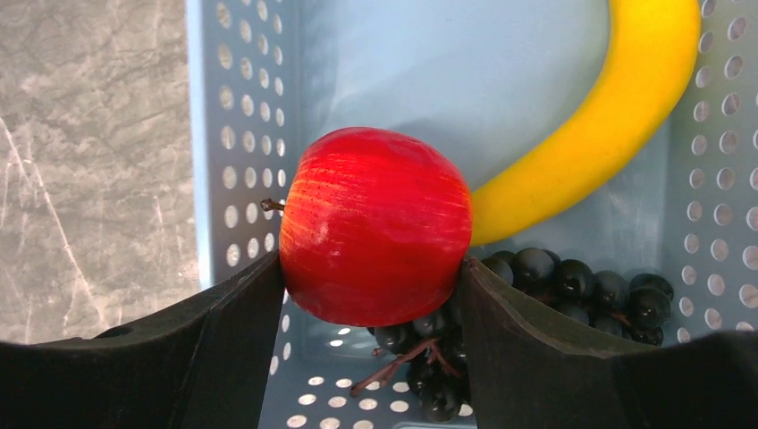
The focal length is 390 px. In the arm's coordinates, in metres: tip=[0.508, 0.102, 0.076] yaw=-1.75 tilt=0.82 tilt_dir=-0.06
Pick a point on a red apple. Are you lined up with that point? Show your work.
Red apple: pixel (374, 236)
Going straight down, the gripper lands at: (371, 261)
Gap right in the picture ≈ 0.006 m
Gap up in the picture ≈ 0.012 m
Picture right, in the arm's axes = (cos(yaw), sin(yaw)) = (cos(-1.75), sin(-1.75)) = (-0.178, -0.984)
Picture up, in the arm's axes = (-sin(yaw), cos(yaw)) = (0.984, -0.178)
Move = gap right × picture right + gap up × picture up = 0.006 × (-0.178, -0.984) + 0.012 × (0.984, -0.178) = (0.011, -0.008) m
New position = tip + move = (0.508, 0.102) + (0.011, -0.008) = (0.519, 0.094) m
Distance to move = √(0.011² + (-0.008)²) = 0.014 m
Lined up (within 0.02 m)? 0.014 < 0.02, so yes
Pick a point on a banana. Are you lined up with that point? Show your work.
Banana: pixel (585, 152)
Going straight down, the gripper lands at: (371, 261)
Gap right in the picture ≈ 0.089 m
Gap up in the picture ≈ 0.043 m
Picture right, in the arm's axes = (cos(yaw), sin(yaw)) = (cos(-1.75), sin(-1.75)) = (-0.178, -0.984)
Picture up, in the arm's axes = (-sin(yaw), cos(yaw)) = (0.984, -0.178)
Move = gap right × picture right + gap up × picture up = 0.089 × (-0.178, -0.984) + 0.043 × (0.984, -0.178) = (0.026, -0.095) m
New position = tip + move = (0.508, 0.102) + (0.026, -0.095) = (0.534, 0.007) m
Distance to move = √(0.026² + (-0.095)²) = 0.098 m
Lined up (within 0.02 m)? 0.098 ≥ 0.02, so no
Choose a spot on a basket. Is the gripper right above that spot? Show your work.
Basket: pixel (469, 73)
Going straight down, the gripper lands at: (371, 261)
Gap right in the picture ≈ 0.041 m
Gap up in the picture ≈ 0.087 m
Picture right, in the arm's axes = (cos(yaw), sin(yaw)) = (cos(-1.75), sin(-1.75)) = (-0.178, -0.984)
Picture up, in the arm's axes = (-sin(yaw), cos(yaw)) = (0.984, -0.178)
Move = gap right × picture right + gap up × picture up = 0.041 × (-0.178, -0.984) + 0.087 × (0.984, -0.178) = (0.078, -0.056) m
New position = tip + move = (0.508, 0.102) + (0.078, -0.056) = (0.586, 0.046) m
Distance to move = √(0.078² + (-0.056)²) = 0.096 m
Lined up (within 0.02 m)? 0.096 ≥ 0.02, so no
